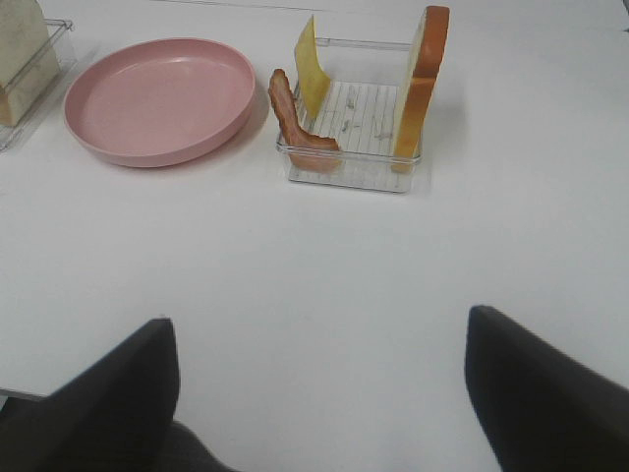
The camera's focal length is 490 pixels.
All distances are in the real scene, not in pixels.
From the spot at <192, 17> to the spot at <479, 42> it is 39 cm.
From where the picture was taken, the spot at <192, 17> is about 69 cm away.
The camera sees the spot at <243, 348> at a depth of 37 cm.
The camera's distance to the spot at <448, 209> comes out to 45 cm.
